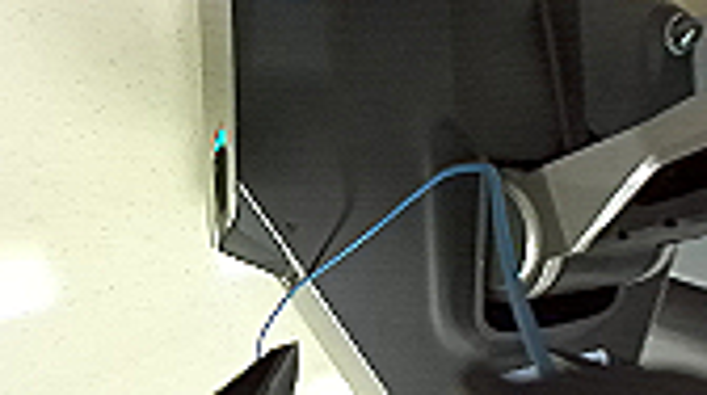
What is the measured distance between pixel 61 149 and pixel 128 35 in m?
0.192

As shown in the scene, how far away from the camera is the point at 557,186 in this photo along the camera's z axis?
317mm

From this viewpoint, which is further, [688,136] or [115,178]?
[115,178]

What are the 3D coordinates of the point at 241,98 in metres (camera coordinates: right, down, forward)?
(-0.097, -0.086, 0.331)

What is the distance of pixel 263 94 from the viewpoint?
1.105 ft

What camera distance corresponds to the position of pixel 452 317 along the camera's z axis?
37.8 centimetres

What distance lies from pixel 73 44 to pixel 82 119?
4.20 inches

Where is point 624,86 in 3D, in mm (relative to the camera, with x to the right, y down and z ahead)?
(350, -144, 492)

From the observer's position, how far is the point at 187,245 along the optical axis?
0.612 m

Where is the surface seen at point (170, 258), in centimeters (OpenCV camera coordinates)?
(-29.1, 9.7, 60.6)

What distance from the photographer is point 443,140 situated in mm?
384

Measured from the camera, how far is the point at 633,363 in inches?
19.53

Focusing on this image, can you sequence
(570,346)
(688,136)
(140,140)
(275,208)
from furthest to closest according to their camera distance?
(140,140) → (570,346) → (275,208) → (688,136)

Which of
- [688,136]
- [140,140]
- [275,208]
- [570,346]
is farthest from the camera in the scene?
[140,140]

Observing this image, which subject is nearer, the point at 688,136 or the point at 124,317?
the point at 688,136

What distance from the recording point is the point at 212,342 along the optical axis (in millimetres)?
635

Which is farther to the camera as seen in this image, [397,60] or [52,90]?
[52,90]

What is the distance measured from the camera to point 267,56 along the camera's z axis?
34.0 cm

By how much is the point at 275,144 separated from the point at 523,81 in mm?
329

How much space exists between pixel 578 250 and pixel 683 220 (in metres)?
0.069

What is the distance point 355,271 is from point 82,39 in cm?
52.4

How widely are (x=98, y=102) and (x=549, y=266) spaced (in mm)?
619

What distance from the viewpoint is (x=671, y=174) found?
0.267 metres
